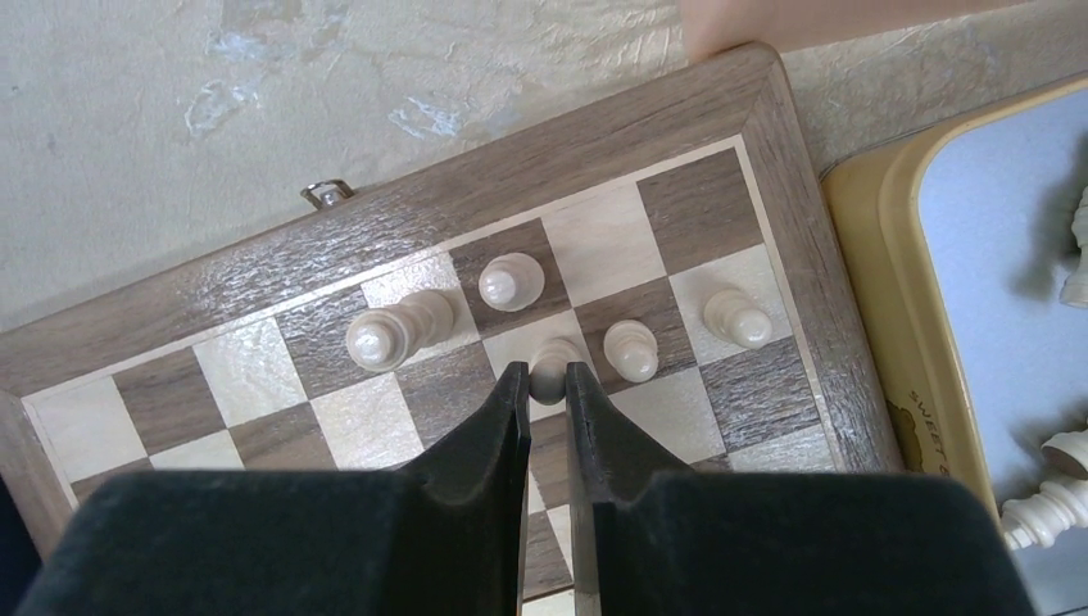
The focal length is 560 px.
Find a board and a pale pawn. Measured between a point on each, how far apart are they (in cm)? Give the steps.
Board: pixel (217, 384), depth ~ 18.3 cm
Pale pawn: pixel (398, 327), depth ~ 13.0 cm
Offset in the image plane ~ 7.7 cm
Depth offset = 18.3 - 13.0 = 5.3 cm
Distance = sqrt(offset in the image plane**2 + depth offset**2) = sqrt(7.7**2 + 5.3**2) = 9.3 cm
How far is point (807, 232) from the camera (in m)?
0.167
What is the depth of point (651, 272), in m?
0.171
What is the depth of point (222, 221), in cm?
20.0
